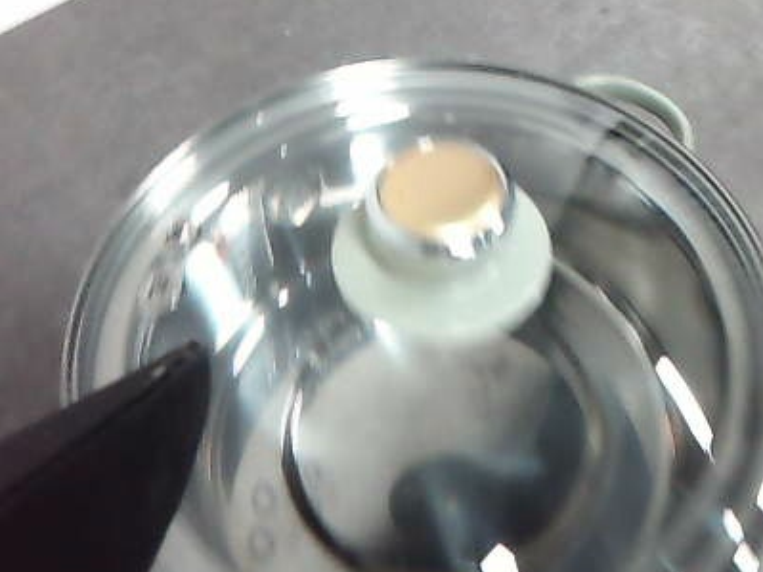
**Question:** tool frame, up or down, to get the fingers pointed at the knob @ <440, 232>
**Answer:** Go down.

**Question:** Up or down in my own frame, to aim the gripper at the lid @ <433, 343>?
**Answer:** The gripper should go down.

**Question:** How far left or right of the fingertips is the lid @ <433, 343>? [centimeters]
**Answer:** It comes to 2.1 centimeters left.

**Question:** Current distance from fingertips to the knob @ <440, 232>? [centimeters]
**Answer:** Close to 12.2 centimeters.

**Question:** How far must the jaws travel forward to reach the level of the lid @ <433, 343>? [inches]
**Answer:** The lid @ <433, 343> is 4.5 inches ahead.

